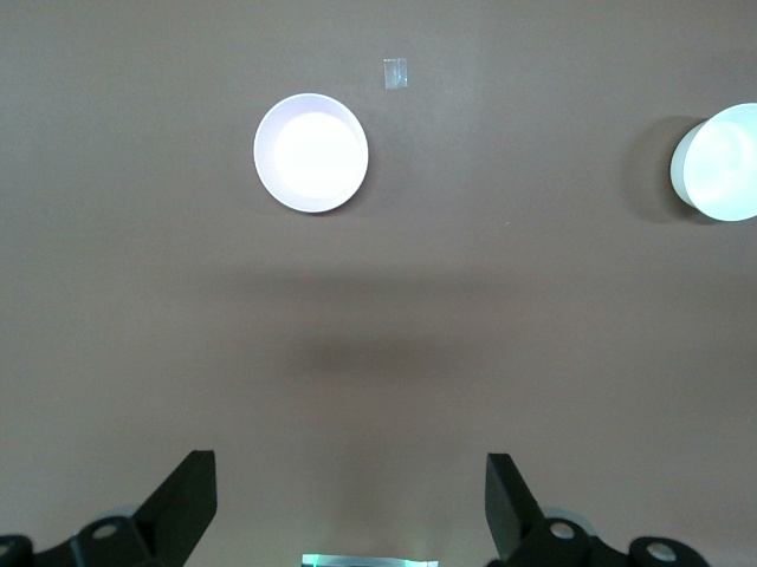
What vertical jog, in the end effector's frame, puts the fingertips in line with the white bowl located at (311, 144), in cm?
Up by 19.2 cm
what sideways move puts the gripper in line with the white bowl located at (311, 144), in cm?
Left by 6.9 cm
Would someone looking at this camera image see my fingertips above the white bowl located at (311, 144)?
No
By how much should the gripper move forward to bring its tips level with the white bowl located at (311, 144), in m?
Approximately 0.363 m
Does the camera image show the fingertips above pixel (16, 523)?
Yes
